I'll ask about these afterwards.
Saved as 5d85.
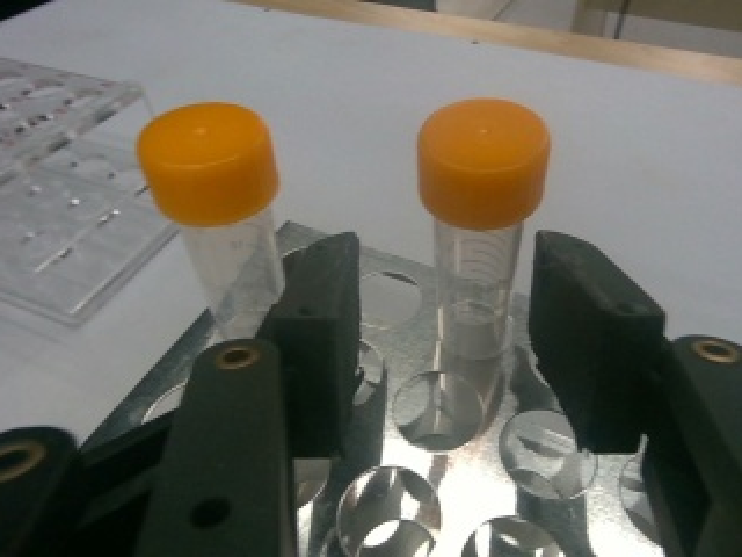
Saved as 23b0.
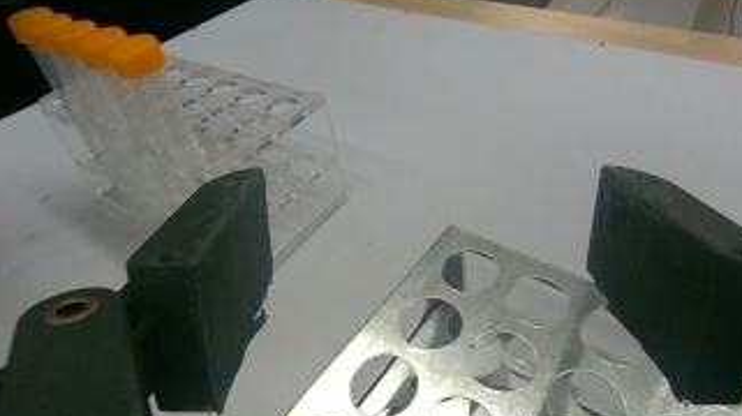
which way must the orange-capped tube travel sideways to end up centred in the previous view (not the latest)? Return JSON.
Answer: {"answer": "left"}
